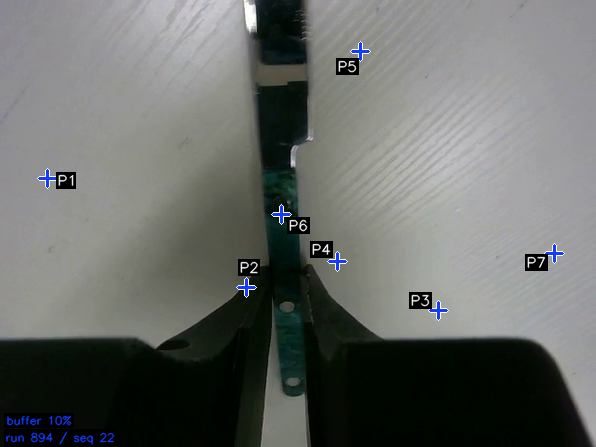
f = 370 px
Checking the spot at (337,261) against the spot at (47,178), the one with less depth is the spot at (47,178).
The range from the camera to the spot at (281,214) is 134 mm.
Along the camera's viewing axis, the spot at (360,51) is 118 mm out.
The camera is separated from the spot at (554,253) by 165 mm.
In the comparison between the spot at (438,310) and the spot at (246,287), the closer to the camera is the spot at (246,287).
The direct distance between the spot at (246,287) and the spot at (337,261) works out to 49 mm.
